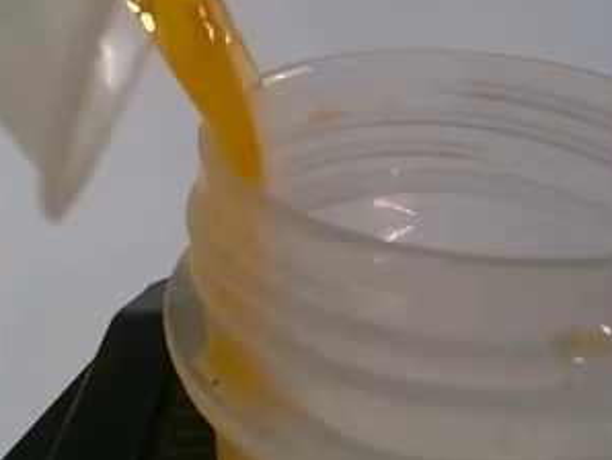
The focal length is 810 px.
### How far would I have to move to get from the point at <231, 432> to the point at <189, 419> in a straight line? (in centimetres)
roughly 0.4 cm

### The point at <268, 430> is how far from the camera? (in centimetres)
roughly 6.9 cm

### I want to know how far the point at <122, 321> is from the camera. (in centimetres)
roughly 7.7 cm

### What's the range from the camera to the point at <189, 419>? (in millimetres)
roughly 72 mm

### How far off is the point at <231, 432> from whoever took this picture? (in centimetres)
roughly 7.0 cm

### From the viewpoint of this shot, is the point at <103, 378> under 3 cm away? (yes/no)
no

